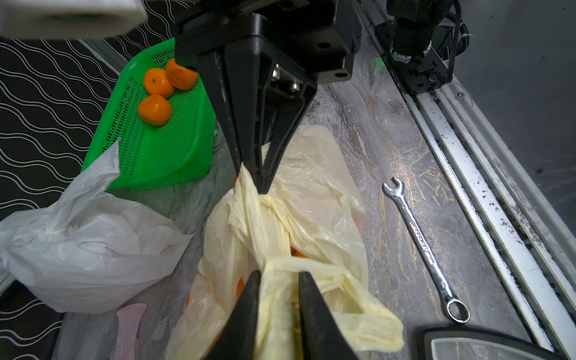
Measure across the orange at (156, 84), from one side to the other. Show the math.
True size ~ 6.3 cm
Edges: (146, 90), (167, 79)
Size in pixels = sqrt((167 - 146)**2 + (90 - 79)**2) = 24 px
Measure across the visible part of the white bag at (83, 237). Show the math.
True size ~ 16.1 cm
Edges: (58, 200), (126, 300)
Size in pixels = sqrt((126 - 58)**2 + (300 - 200)**2) = 121 px
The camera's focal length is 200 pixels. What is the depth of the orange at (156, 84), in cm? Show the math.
Depth = focal length * true size / size in pixels = 200 * 6.3 / 24 = 52.5 cm
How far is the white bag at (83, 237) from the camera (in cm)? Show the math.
Depth = focal length * true size / size in pixels = 200 * 16.1 / 121 = 26.6 cm
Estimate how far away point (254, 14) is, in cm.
9.7
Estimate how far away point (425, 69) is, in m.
0.361
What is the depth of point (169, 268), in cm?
30.9
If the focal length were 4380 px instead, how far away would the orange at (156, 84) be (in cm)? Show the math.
Depth = focal length * true size / size in pixels = 4380 * 6.3 / 24 = 1149.8 cm
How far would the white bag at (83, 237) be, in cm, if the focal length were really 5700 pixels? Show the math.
Depth = focal length * true size / size in pixels = 5700 * 16.1 / 121 = 758.4 cm
